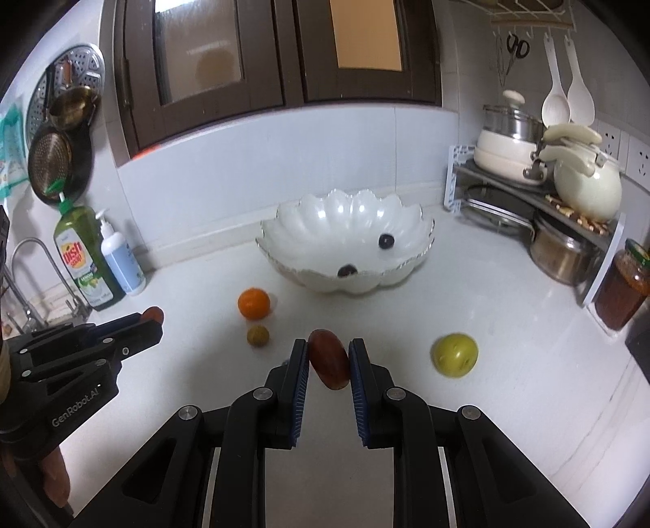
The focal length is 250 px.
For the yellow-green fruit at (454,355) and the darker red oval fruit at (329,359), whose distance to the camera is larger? the yellow-green fruit
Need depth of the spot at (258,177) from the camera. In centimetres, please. 44.9cm
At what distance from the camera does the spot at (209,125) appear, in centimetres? 40.6cm
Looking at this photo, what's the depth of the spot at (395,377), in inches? 9.9in
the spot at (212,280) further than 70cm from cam no
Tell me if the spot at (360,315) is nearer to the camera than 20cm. no
